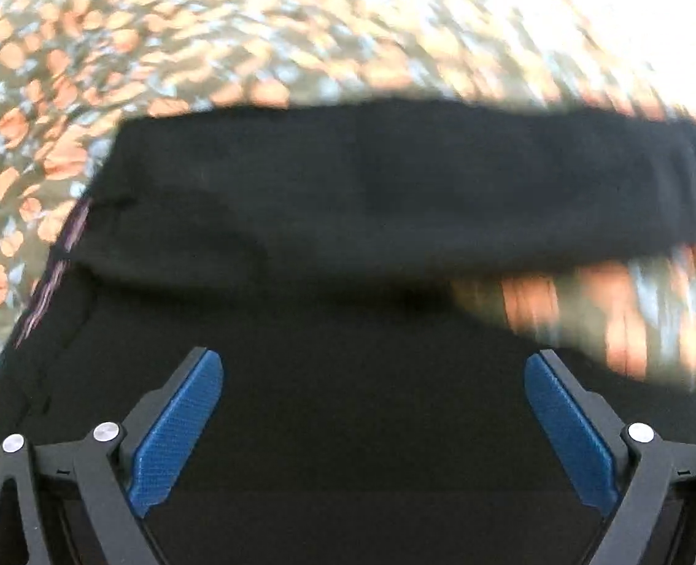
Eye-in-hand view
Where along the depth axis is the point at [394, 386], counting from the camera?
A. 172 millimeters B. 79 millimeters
A
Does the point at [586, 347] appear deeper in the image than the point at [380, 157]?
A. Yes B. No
B
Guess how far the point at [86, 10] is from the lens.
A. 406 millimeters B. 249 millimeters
A
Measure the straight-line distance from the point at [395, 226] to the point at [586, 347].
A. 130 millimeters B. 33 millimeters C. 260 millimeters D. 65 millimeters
A
